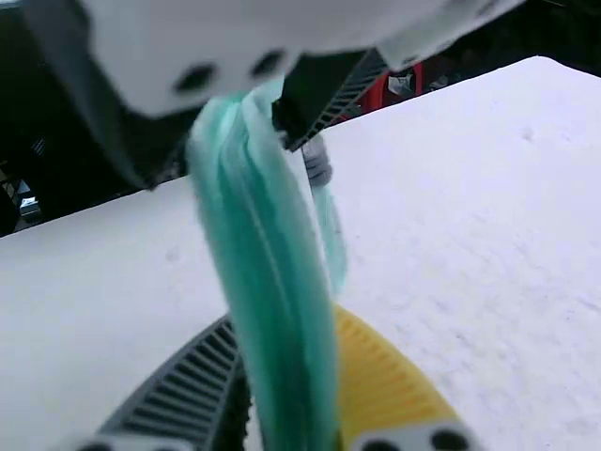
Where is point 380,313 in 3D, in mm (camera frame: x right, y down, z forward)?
(59, 65, 310)

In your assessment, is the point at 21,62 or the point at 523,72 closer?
the point at 21,62

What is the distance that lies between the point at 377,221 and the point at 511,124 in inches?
8.70

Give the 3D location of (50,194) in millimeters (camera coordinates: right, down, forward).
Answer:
(-338, -40, 576)

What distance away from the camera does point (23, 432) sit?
0.267 m

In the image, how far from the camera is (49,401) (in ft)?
0.922

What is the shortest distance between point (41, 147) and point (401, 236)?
452mm

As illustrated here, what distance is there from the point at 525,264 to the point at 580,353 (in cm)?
7.8

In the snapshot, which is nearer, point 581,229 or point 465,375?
point 465,375

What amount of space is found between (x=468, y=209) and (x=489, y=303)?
0.330 ft

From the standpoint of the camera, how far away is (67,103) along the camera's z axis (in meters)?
0.503

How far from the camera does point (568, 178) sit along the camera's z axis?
40.2 centimetres

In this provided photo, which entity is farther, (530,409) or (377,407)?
(530,409)

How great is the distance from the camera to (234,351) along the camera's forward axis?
108 millimetres

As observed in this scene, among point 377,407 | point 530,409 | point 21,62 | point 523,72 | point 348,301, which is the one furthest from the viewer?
point 523,72

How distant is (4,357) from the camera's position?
1.010 ft

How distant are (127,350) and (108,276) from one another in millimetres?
80

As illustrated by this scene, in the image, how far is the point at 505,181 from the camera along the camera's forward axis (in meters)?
0.406

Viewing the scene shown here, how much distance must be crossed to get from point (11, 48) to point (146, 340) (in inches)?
13.29

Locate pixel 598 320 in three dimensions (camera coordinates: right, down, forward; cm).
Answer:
(20.5, 6.7, 29.2)

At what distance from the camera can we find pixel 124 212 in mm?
416

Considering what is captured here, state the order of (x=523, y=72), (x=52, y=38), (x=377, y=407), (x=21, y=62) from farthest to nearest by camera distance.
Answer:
(x=523, y=72) > (x=21, y=62) > (x=377, y=407) > (x=52, y=38)

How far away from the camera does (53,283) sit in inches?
14.04
